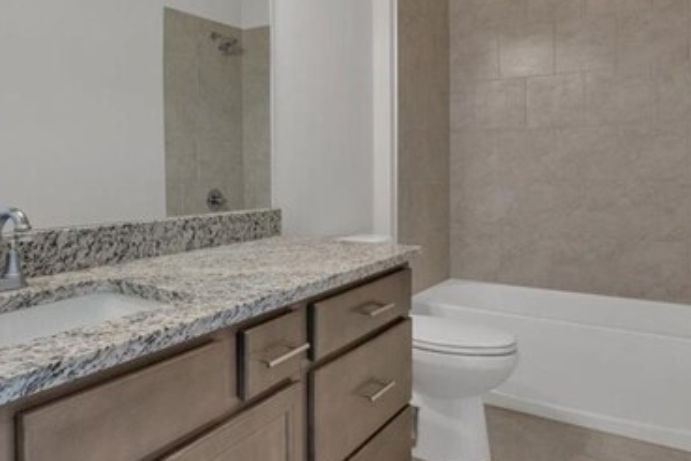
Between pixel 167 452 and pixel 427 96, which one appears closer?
pixel 167 452

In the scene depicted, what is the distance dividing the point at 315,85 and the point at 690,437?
1.93 m

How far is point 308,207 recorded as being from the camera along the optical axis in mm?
2208

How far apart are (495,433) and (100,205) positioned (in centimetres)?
187

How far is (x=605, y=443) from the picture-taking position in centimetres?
247

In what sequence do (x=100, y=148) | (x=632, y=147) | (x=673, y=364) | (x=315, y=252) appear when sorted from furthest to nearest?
(x=632, y=147) → (x=673, y=364) → (x=315, y=252) → (x=100, y=148)

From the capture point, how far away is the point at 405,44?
9.20 feet

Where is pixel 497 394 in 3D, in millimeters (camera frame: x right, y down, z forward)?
(670, 732, 2804)

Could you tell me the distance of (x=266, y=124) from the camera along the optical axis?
197cm

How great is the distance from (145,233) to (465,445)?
1411mm

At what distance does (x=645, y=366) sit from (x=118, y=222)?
2.11 meters

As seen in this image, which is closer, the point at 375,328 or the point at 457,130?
the point at 375,328

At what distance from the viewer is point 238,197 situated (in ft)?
6.16

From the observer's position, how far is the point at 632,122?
118 inches

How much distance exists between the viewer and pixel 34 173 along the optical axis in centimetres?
124

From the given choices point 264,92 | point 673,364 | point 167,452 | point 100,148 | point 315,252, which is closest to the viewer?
point 167,452

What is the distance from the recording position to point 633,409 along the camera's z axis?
2.53 m

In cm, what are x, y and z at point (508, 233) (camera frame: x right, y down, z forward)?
(87, 1, 331)

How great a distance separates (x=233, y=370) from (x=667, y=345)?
6.65 feet

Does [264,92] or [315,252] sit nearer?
[315,252]

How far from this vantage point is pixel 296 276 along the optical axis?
4.17 ft

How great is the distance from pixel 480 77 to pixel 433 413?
1898 mm

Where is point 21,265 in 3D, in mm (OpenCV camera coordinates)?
(-665, 72, 1144)
